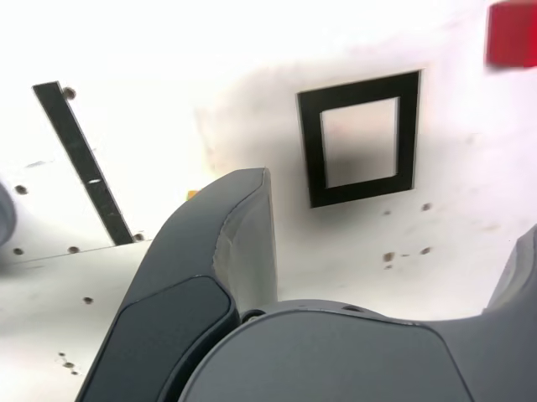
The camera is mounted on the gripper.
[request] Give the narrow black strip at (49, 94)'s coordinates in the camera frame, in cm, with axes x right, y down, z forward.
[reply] (-16.0, -7.9, 24.0)
